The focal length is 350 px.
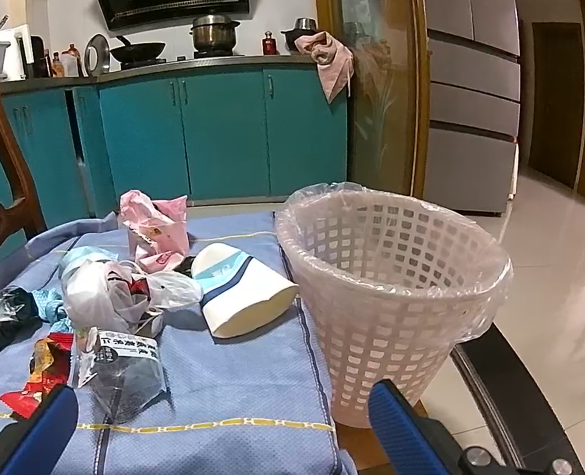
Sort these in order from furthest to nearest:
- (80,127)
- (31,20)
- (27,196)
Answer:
(31,20)
(80,127)
(27,196)

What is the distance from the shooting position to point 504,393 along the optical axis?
735 millimetres

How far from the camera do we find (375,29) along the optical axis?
130.3cm

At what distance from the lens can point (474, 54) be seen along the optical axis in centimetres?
152.7

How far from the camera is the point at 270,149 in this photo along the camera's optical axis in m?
1.791

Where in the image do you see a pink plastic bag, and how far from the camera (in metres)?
(157, 227), 0.372 metres

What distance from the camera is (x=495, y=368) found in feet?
2.685

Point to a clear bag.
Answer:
(392,309)

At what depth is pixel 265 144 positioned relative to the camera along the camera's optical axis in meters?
1.778

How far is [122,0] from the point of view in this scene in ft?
5.261

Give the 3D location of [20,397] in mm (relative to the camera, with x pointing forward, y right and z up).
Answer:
(192, -211, -123)

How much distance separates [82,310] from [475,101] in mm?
2020

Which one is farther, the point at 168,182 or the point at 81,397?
the point at 168,182

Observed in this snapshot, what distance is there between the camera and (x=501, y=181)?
1.855m

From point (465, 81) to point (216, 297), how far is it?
1.880 metres

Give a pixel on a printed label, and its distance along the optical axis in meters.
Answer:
(135, 346), 0.228 meters

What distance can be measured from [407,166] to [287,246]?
96.3 cm

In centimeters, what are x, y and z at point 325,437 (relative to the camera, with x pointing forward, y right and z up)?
(20.8, 2.8, -13.3)

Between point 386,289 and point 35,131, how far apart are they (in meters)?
1.246

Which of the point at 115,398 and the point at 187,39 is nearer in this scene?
the point at 115,398
